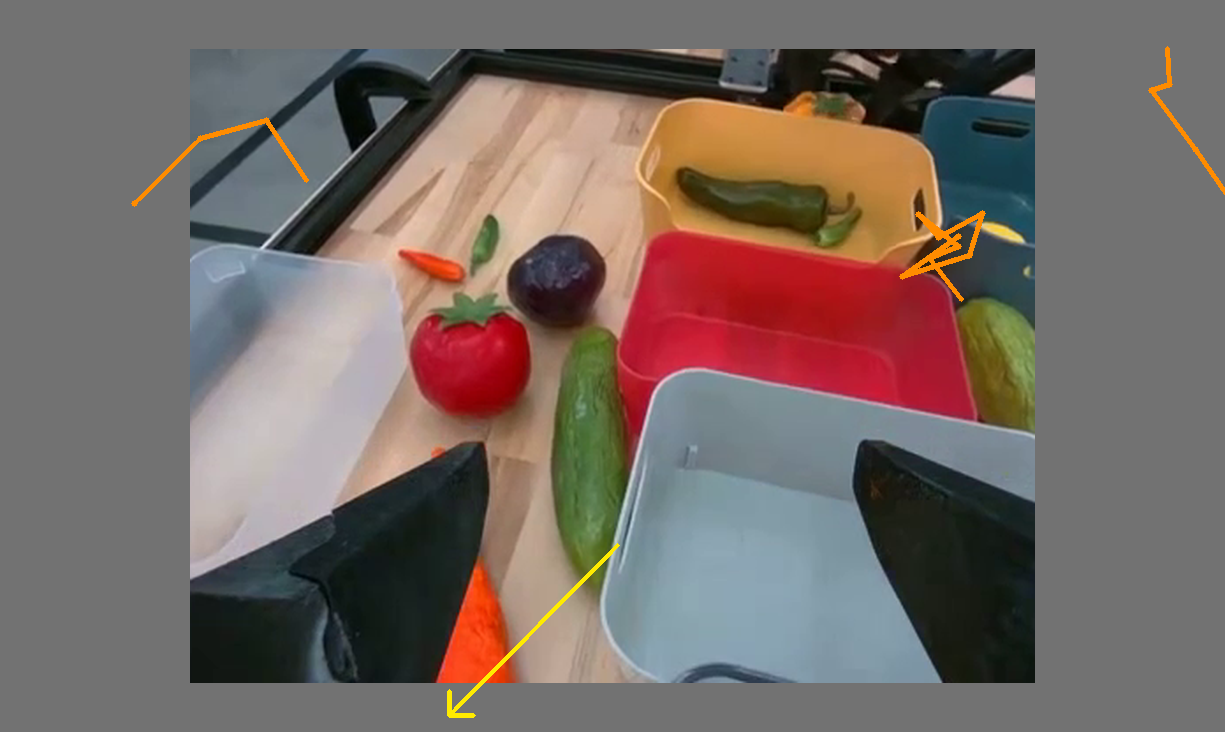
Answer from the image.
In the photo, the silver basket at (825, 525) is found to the right of the gripper.
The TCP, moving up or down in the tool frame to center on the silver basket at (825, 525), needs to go 129 mm down.
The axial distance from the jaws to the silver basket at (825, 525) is 168 mm.
